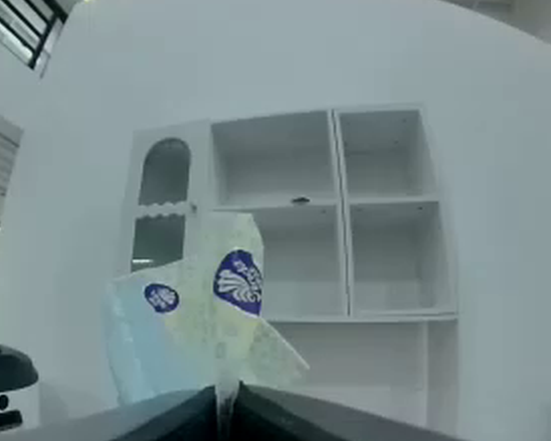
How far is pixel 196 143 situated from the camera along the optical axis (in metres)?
0.95

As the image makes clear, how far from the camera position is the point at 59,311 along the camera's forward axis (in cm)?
108.1

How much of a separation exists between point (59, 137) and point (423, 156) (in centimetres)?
172.2

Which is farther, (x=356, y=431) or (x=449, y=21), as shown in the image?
(x=449, y=21)

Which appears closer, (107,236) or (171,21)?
(107,236)

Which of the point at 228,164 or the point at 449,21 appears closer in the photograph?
the point at 228,164

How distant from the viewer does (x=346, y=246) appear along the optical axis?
805mm

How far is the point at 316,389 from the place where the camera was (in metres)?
0.91

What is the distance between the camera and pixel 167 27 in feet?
5.05

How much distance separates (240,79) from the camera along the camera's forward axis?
1.31 metres

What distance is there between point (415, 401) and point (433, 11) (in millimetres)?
1764

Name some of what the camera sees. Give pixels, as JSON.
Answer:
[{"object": "pack", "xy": [200, 317]}]

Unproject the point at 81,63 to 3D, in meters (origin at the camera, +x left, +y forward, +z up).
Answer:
(1.201, 1.571, 1.022)

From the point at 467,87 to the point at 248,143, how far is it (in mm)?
978

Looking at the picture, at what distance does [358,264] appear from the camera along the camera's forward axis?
3.336ft

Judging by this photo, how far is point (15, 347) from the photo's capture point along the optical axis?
1060mm

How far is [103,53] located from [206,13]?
0.68 meters

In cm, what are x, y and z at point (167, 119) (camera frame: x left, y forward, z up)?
(48.3, 129.4, 46.6)
